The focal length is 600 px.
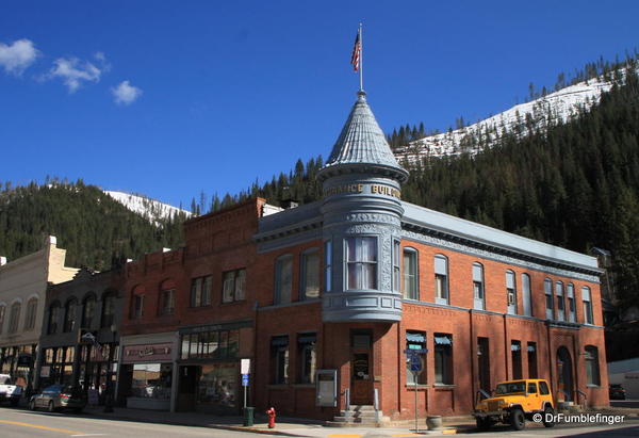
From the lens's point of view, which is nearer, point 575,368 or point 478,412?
point 478,412

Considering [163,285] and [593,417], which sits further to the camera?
[163,285]

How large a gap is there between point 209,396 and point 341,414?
1069 cm

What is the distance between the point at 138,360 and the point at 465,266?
21.7 metres

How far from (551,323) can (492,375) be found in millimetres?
6837

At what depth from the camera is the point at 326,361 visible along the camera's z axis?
1029 inches

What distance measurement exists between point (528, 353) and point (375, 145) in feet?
51.8

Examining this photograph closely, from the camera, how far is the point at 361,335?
2620 centimetres

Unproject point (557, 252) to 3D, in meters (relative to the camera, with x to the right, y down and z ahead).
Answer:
(14.87, 2.06, 37.56)

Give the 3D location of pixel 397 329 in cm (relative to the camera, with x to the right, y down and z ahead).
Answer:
(344, 487, 2642)

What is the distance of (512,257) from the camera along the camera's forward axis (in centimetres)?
3412

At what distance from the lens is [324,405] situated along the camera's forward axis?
2561 cm

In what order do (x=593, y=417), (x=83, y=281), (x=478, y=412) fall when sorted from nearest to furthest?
(x=478, y=412) → (x=593, y=417) → (x=83, y=281)

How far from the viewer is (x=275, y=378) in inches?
1141

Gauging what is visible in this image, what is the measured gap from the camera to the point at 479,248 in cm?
3216

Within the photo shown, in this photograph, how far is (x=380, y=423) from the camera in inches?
958

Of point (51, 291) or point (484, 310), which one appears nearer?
point (484, 310)

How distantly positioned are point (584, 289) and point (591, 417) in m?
10.5

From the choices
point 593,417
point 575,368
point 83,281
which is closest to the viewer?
point 593,417

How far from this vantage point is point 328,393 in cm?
2550

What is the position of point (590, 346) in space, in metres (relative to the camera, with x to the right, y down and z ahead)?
(17.35, 8.18, 38.50)

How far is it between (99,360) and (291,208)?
69.5 ft

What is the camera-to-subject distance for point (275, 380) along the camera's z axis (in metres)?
28.9
